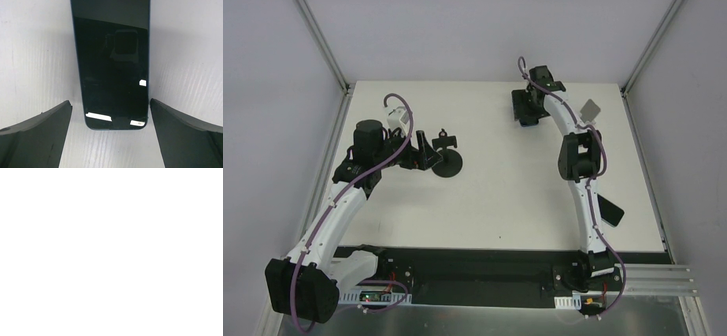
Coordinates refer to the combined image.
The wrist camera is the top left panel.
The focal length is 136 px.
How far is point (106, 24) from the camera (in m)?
0.125
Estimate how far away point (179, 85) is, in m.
0.144
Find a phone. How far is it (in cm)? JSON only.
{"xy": [111, 66], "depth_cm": 13.7}
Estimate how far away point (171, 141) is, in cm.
9.7
